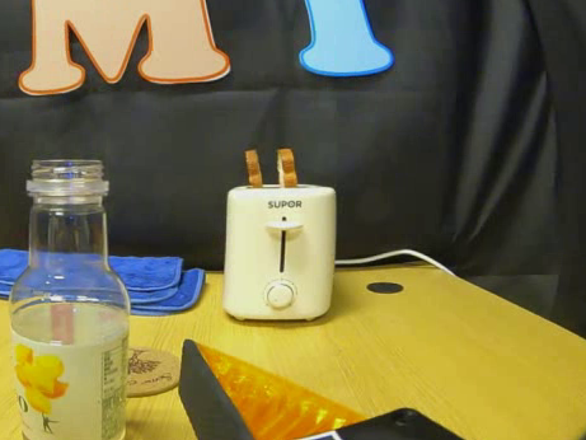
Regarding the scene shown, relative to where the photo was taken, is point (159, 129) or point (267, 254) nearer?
point (267, 254)

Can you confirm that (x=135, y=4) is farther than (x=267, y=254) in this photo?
Yes

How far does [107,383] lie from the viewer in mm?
164

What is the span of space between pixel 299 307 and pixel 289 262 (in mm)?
56

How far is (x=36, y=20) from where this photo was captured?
51.9 centimetres

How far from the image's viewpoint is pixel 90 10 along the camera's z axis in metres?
0.536

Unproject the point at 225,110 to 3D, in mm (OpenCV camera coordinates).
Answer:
(-99, -194, 611)

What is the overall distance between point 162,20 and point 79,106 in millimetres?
217

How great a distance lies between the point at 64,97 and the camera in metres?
0.558

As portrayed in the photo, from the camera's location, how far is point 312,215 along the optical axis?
420 mm

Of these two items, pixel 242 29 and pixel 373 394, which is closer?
pixel 373 394

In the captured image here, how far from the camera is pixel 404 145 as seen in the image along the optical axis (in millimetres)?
671

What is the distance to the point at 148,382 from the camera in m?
0.280

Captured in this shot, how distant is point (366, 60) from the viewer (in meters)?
0.634

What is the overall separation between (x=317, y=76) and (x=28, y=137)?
1.656 ft

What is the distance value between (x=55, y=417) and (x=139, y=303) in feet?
1.032

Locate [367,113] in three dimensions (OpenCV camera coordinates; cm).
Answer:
(13.6, -18.5, 65.0)
